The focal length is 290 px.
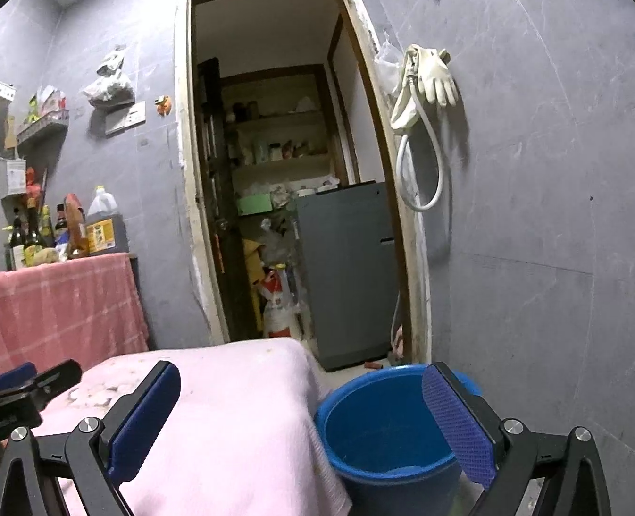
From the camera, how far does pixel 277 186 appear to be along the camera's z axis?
7.058ft

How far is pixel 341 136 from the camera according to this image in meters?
2.071

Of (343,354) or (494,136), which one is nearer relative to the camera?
(494,136)

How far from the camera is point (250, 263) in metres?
1.828

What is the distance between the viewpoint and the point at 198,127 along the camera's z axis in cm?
93.2

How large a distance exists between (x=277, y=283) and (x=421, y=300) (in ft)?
3.463

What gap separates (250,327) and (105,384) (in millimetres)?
1391

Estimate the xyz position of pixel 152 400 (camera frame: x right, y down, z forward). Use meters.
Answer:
(-0.056, 0.048, 0.078)

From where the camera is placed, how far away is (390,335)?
137.6cm

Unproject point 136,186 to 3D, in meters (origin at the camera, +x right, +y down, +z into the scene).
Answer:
(-0.605, -0.254, 0.824)

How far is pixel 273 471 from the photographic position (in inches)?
8.72

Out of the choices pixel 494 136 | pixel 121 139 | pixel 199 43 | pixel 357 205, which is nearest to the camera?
pixel 494 136

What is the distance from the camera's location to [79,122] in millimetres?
760

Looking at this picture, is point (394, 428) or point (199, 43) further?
point (199, 43)

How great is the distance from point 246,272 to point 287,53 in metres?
1.709

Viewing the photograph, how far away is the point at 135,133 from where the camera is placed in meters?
0.806

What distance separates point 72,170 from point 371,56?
1.224 metres

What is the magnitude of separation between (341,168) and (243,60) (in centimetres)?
117.1

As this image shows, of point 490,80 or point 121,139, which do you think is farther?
point 121,139

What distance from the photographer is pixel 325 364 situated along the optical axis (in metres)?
1.355

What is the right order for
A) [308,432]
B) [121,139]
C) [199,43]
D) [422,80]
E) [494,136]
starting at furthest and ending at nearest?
[199,43], [121,139], [422,80], [494,136], [308,432]

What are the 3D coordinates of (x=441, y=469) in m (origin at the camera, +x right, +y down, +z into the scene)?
(0.159, 0.253, 0.260)

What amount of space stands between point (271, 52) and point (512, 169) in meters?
2.003
